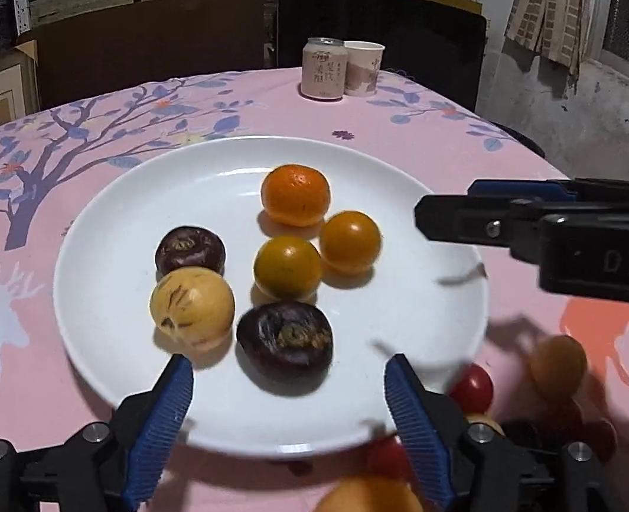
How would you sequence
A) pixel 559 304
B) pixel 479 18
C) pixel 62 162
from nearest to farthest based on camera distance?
pixel 559 304
pixel 62 162
pixel 479 18

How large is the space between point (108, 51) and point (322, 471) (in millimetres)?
1333

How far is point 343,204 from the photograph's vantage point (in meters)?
0.283

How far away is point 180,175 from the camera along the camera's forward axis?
0.268 meters

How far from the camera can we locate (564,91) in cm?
115.3

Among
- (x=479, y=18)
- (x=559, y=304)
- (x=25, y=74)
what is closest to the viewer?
(x=559, y=304)

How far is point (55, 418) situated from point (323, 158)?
0.886ft

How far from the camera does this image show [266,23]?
1.127 metres

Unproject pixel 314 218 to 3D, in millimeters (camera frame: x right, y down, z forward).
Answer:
(0, -24, 236)

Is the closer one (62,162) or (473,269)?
(473,269)

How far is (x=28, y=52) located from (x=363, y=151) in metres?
1.215

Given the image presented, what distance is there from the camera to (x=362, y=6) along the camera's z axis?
44.12 inches

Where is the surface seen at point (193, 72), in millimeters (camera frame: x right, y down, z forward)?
(-418, -660, 1126)

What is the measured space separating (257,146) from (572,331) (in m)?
0.293

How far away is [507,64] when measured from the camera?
137.9 centimetres

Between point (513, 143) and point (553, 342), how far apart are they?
14.48 inches

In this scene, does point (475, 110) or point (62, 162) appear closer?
point (62, 162)

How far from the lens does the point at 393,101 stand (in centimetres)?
52.5

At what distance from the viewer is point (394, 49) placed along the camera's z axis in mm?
1276

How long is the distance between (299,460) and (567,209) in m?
0.144

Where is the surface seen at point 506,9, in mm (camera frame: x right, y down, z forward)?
(926, -1159, 1242)

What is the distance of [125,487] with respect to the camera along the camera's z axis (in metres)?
0.057

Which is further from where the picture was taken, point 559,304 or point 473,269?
point 559,304
